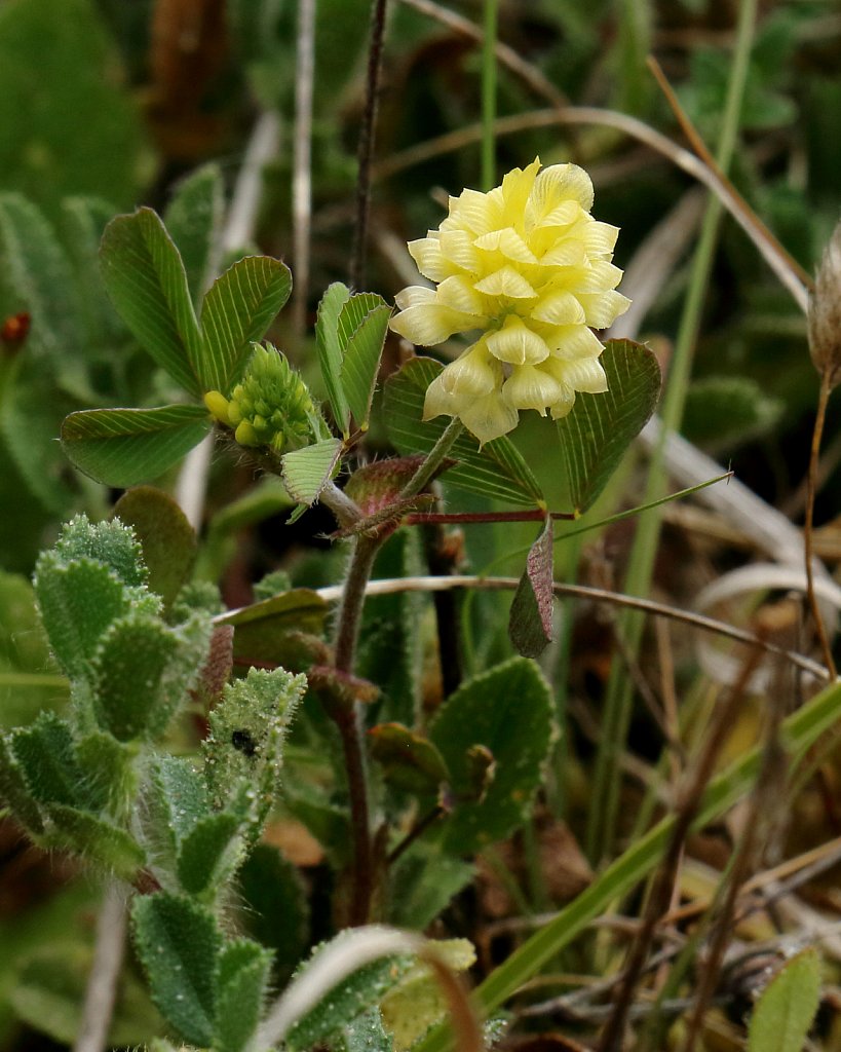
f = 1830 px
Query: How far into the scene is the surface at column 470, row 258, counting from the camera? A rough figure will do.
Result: 9 centimetres
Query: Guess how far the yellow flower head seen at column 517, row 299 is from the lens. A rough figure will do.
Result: 9 centimetres
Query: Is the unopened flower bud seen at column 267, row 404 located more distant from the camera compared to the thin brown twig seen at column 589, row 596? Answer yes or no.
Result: no
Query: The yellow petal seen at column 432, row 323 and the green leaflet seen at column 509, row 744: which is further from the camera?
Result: the green leaflet
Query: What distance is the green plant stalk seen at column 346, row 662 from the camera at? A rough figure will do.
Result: 10 centimetres
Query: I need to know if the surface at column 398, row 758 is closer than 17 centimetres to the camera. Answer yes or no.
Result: yes
